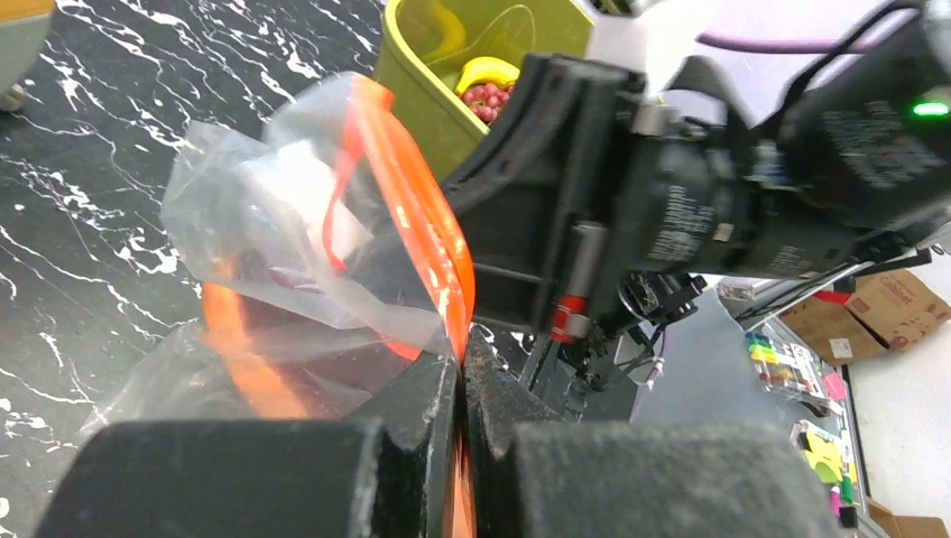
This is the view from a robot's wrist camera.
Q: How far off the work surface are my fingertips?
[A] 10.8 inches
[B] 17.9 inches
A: [A] 10.8 inches
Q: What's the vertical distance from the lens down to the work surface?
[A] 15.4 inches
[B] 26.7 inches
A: [A] 15.4 inches
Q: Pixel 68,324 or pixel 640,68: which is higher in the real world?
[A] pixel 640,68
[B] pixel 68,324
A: [A] pixel 640,68
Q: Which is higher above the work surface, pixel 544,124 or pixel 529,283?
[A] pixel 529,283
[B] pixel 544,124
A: [B] pixel 544,124
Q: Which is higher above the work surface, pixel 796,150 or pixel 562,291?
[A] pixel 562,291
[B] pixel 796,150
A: [B] pixel 796,150
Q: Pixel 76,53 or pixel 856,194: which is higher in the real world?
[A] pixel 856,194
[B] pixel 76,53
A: [A] pixel 856,194
